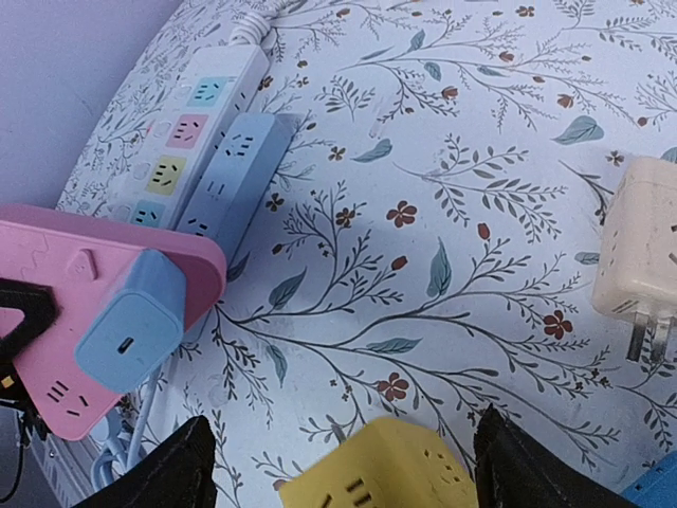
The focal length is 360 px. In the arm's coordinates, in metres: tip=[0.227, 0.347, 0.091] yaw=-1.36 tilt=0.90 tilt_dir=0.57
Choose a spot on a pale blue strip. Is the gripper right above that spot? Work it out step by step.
Pale blue strip: at (227, 175)
Spot straight below the gripper: (415, 413)
Error right in the image ~ -0.109 m
Error up in the image ~ 0.153 m
Image right, in the arm's axes = (cos(yaw), sin(yaw)) = (cos(-1.36), sin(-1.36)) = (0.209, -0.978)
Image up, in the arm's axes = (-sin(yaw), cos(yaw)) = (0.978, 0.209)
Move = error right * image right + error up * image up = -0.109 * (0.209, -0.978) + 0.153 * (0.978, 0.209) = (0.127, 0.139) m
New position = tip + move = (0.227, 0.347) + (0.127, 0.139) = (0.354, 0.486) m
Distance to move = sqrt(0.127**2 + 0.139**2) = 0.188 m
Lined up (within 0.02 m)? 0.188 >= 0.02, so no
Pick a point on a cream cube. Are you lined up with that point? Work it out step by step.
Cream cube: at (640, 249)
Spot straight below the gripper: (415, 413)
Error right in the image ~ 0.103 m
Error up in the image ~ 0.048 m
Image right, in the arm's axes = (cos(yaw), sin(yaw)) = (cos(-1.36), sin(-1.36)) = (0.209, -0.978)
Image up, in the arm's axes = (-sin(yaw), cos(yaw)) = (0.978, 0.209)
Move = error right * image right + error up * image up = 0.103 * (0.209, -0.978) + 0.048 * (0.978, 0.209) = (0.068, -0.091) m
New position = tip + move = (0.227, 0.347) + (0.068, -0.091) = (0.295, 0.256) m
Distance to move = sqrt(0.068**2 + (-0.091)**2) = 0.114 m
Lined up (within 0.02 m)? 0.114 >= 0.02, so no
